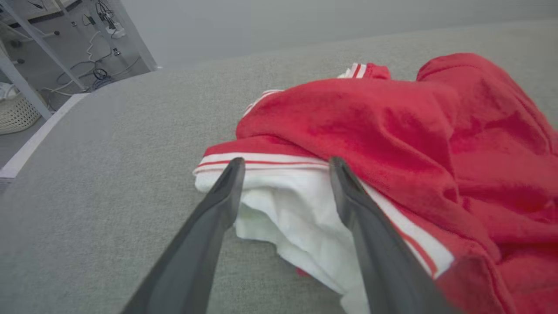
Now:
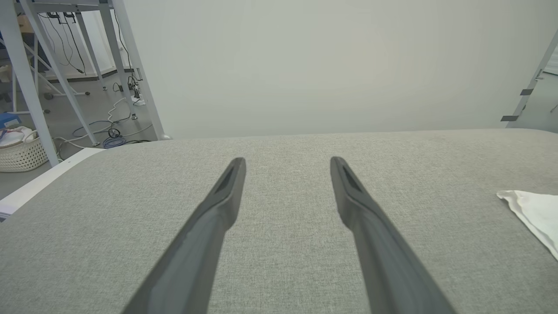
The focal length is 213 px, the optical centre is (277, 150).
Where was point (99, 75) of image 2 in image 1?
[63, 8]
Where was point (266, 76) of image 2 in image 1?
out of view
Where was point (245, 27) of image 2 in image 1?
out of view
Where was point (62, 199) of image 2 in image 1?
[58, 161]
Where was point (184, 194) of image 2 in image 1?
[210, 135]
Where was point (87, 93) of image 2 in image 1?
[56, 33]
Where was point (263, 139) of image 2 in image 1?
[290, 51]
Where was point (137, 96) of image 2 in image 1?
[112, 26]
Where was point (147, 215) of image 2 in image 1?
[171, 169]
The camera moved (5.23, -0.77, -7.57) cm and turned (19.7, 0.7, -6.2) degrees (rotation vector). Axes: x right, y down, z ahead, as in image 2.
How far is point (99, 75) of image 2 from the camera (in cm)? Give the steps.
Same point in image 1: (63, 8)
Lens distortion: too large to triangulate
Depth by eye ~ 211.7 cm
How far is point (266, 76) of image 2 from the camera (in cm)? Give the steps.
Same point in image 1: out of view, so can't triangulate
Depth by eye ~ 59.6 cm
